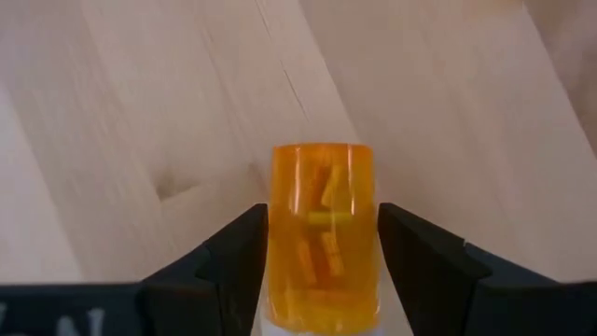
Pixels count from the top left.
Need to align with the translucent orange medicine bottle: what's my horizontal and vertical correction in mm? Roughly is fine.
left by 2, then down by 3
